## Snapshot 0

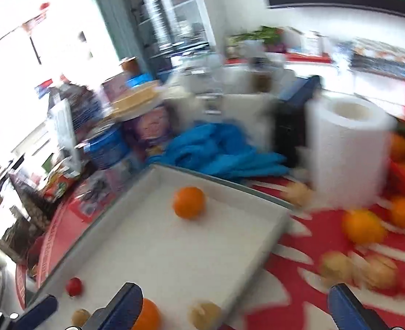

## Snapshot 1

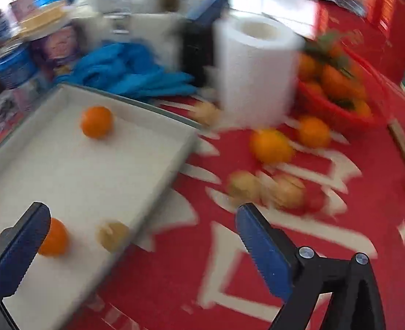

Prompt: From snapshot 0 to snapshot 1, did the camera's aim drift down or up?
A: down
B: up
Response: A

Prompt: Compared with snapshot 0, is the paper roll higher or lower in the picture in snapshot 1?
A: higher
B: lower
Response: A

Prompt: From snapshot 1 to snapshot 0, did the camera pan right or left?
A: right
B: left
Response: B

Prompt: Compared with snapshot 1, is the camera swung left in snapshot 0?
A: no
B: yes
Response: B

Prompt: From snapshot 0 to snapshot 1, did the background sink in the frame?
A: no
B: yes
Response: A

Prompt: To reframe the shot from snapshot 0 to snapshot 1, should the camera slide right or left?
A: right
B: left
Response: A

